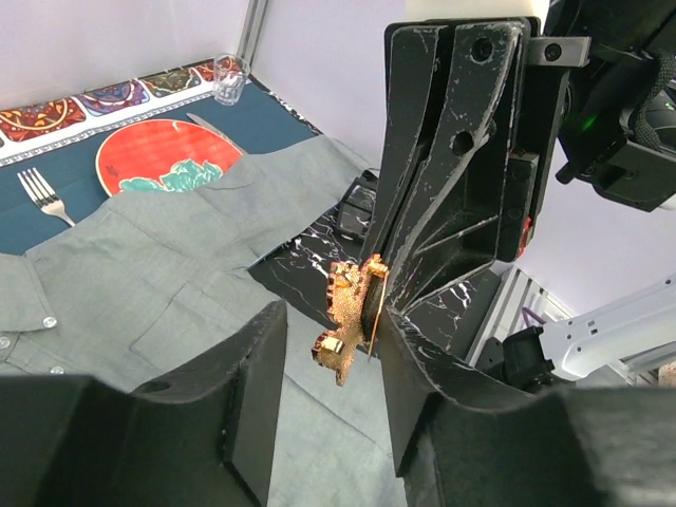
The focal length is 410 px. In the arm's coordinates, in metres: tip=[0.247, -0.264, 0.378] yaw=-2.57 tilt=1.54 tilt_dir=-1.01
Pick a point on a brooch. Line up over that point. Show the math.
Brooch: pixel (349, 317)
Spot straight below the gripper: (334, 310)
Gap right in the image: about 0.004 m
Gap up in the image: about -0.004 m
Image right, in the arm's axes = (cos(yaw), sin(yaw)) = (cos(-2.57), sin(-2.57)) = (-0.841, -0.541)
Image up, in the arm's axes = (-sin(yaw), cos(yaw)) = (0.541, -0.841)
Move = gap right * image right + gap up * image up = 0.004 * (-0.841, -0.541) + (-0.004) * (0.541, -0.841) = (-0.006, 0.001) m
New position = tip + move = (0.247, -0.264) + (-0.006, 0.001) = (0.241, -0.263) m
Distance to move = sqrt((-0.006)^2 + 0.001^2) = 0.006 m
Lined up before moving (within 0.02 m)? 0.006 < 0.02, so yes
